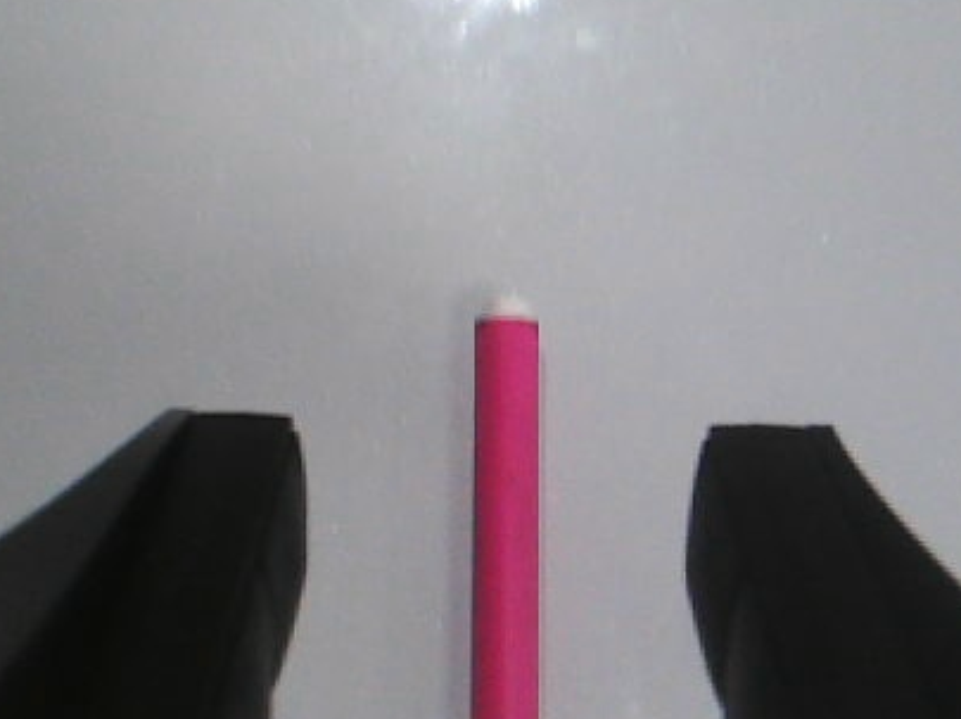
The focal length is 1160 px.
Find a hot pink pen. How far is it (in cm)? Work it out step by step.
Location: (508, 525)
Opposite edges: (473, 580), (539, 580)
Span in the image = 539 - 473 = 66 px
Actual span: about 1.6 cm
Depth = focal length * actual span / span in the image = 1160 * 1.6 / 66 = 28.1 cm
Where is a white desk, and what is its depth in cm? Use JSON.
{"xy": [881, 74], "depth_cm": 29.9}
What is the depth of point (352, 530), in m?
0.280
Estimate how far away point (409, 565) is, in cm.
27.7
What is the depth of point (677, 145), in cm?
29.8
